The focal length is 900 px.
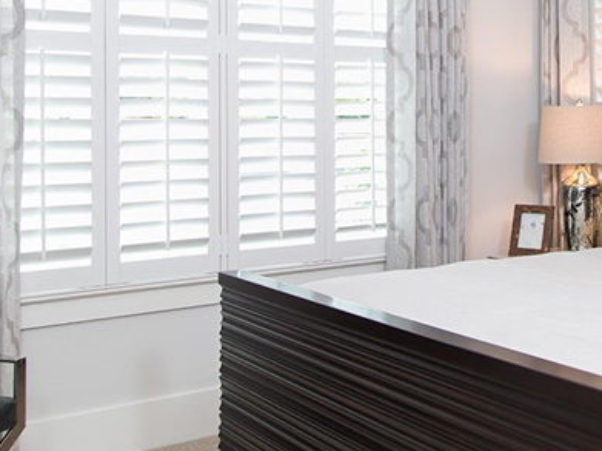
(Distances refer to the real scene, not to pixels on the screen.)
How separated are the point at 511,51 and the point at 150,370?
222cm

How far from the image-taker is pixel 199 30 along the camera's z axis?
344 cm

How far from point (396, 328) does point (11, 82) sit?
1798mm

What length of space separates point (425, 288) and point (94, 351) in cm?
143

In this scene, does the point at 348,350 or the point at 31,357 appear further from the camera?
the point at 31,357

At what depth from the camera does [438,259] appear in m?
4.01

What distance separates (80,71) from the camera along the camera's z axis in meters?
3.24

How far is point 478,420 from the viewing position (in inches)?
65.2

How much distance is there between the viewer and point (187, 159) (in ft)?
11.3

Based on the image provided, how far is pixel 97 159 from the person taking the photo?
129 inches

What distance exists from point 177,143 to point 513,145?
5.67 ft

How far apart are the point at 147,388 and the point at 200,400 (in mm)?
229

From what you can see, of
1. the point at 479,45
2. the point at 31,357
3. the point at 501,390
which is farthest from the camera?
the point at 479,45

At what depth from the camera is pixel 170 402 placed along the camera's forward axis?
3544mm

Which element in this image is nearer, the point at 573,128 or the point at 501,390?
the point at 501,390

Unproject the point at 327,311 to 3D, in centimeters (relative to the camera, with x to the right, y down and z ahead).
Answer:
(6, 20, 213)

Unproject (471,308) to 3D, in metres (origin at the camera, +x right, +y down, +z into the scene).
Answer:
(0.42, 0.20, 2.20)

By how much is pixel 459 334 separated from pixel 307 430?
57 cm

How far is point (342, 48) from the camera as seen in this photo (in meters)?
3.75

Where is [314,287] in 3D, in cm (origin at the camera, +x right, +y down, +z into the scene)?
(4, 17, 253)

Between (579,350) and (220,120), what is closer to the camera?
(579,350)

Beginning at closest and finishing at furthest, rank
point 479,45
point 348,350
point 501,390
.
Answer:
1. point 501,390
2. point 348,350
3. point 479,45

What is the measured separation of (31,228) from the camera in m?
3.21
